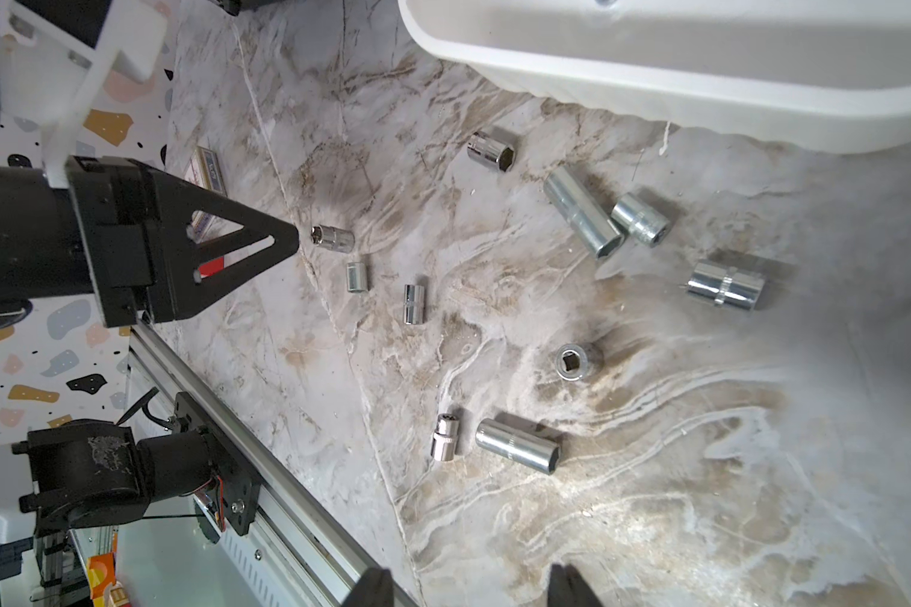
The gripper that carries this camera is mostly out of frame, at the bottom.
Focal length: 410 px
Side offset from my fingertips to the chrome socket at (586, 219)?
right: 54 mm
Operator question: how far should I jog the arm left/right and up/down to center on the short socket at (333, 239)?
left: 108 mm / up: 25 mm
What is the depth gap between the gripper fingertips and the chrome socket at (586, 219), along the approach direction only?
142 mm
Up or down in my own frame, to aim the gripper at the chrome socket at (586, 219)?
up
